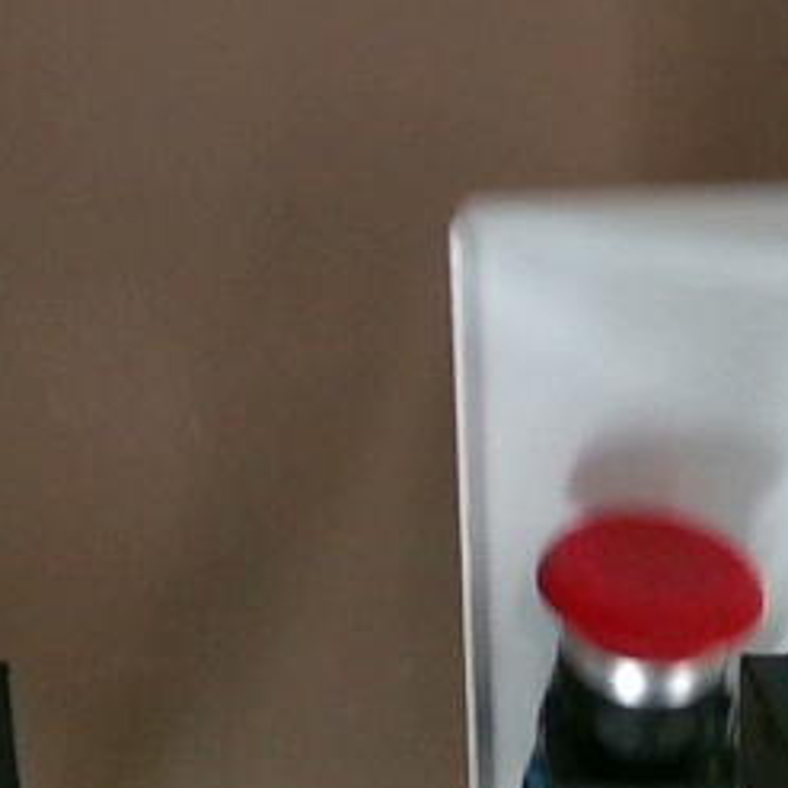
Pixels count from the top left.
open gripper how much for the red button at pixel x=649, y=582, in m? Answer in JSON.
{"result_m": 0.040}
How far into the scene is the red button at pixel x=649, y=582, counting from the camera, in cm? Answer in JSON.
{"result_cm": 22.1}
